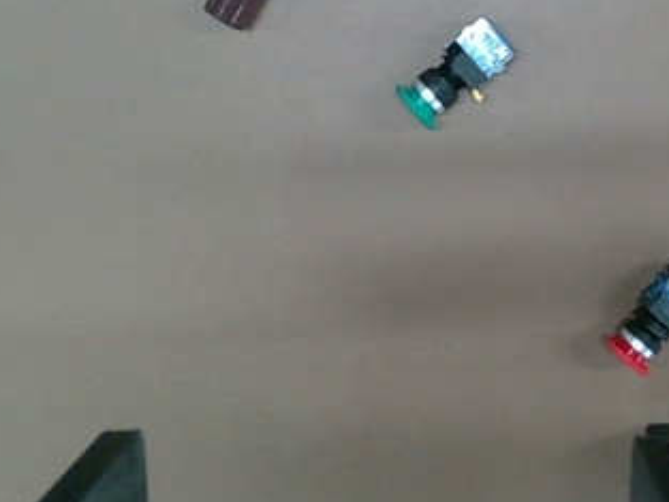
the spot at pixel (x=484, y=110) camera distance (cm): 55
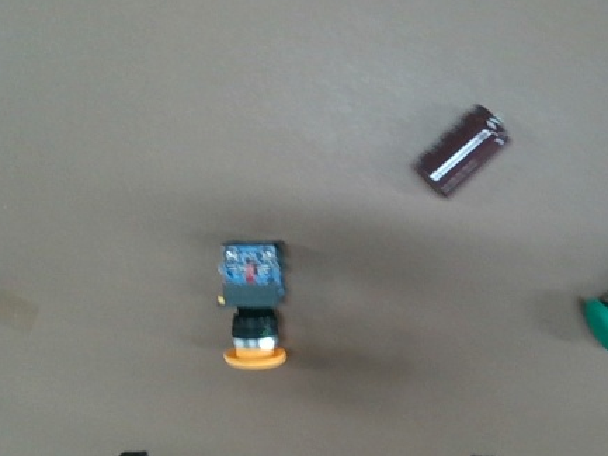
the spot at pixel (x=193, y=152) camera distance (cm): 36
